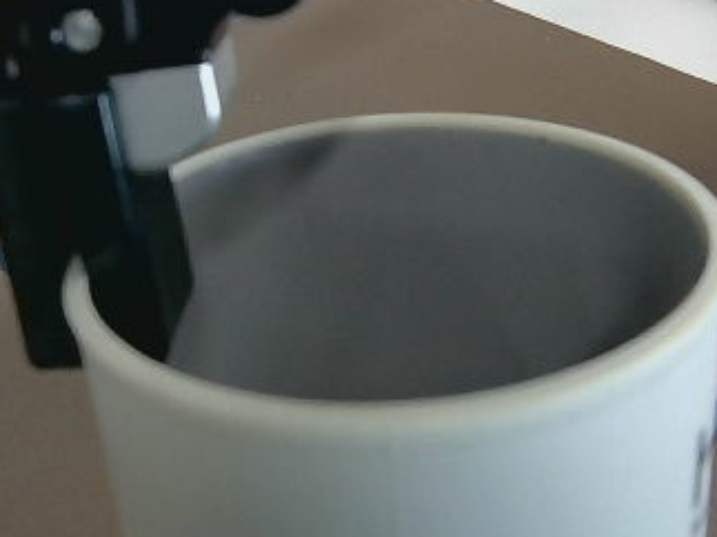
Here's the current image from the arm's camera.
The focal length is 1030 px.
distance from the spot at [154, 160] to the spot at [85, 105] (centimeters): 1.2
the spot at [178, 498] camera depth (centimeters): 13.8
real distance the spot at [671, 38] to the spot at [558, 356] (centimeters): 77.9
